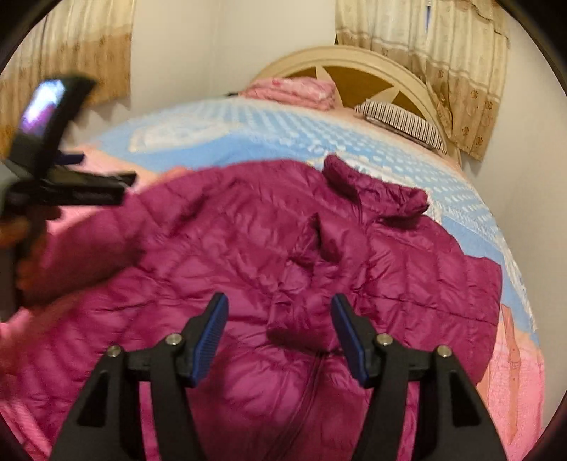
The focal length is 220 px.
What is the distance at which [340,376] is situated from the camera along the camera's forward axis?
141 millimetres

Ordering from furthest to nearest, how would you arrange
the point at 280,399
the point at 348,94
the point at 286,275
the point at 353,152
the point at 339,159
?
1. the point at 348,94
2. the point at 353,152
3. the point at 339,159
4. the point at 286,275
5. the point at 280,399

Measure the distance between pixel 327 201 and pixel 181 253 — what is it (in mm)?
203

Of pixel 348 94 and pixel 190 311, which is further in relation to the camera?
pixel 348 94

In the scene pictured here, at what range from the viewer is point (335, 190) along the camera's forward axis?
0.332 metres

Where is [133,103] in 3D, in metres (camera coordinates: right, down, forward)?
(-1.111, -1.061, 1.160)

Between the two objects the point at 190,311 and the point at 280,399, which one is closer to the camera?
the point at 280,399

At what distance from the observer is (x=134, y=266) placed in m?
0.191

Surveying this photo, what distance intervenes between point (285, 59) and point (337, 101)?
0.552m

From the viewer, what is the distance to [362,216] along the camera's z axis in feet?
0.966

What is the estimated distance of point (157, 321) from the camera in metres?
0.144

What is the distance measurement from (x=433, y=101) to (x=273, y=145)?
4.663 ft

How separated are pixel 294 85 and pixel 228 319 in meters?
1.390

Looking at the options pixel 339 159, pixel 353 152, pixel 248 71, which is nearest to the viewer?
pixel 339 159

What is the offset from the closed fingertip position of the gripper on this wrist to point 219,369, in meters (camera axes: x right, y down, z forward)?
(-0.042, 0.053, 0.002)

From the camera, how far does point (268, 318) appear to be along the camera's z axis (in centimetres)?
16.4

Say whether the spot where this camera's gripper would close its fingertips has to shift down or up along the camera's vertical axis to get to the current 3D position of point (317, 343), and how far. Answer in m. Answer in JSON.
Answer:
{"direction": "down", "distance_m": 0.042}

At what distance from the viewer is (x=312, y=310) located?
170mm

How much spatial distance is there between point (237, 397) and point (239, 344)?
0.040 meters

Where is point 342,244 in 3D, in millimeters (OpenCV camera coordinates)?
(66, 3, 217)

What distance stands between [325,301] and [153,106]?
1981 mm

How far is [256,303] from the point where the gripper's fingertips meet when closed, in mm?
46

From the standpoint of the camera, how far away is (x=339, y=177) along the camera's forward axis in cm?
33.0

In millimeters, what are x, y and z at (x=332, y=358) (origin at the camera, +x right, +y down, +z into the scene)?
(43, 91, 151)

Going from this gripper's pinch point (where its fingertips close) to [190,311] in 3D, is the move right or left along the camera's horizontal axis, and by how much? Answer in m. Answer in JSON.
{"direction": "left", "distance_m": 0.068}

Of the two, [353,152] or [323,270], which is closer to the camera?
[323,270]

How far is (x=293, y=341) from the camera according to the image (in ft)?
0.511
